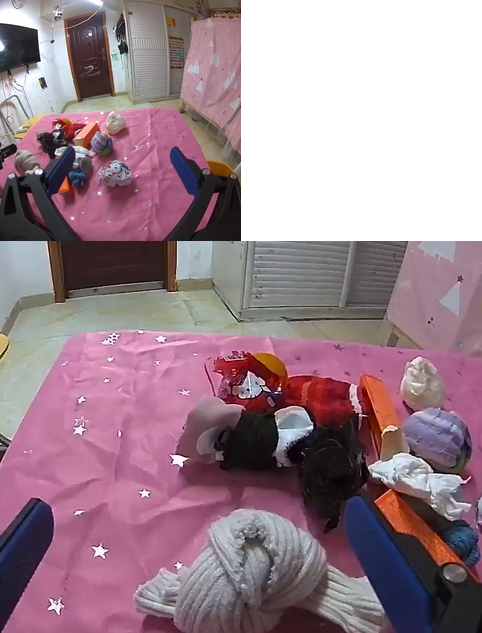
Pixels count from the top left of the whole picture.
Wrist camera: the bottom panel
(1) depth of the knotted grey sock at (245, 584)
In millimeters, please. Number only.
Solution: 131
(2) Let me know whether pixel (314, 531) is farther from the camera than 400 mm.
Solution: nope
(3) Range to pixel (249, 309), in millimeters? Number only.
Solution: 2054
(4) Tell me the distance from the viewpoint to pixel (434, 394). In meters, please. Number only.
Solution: 0.306
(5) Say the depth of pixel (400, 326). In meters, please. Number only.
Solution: 1.656
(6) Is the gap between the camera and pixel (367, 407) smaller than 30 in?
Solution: yep
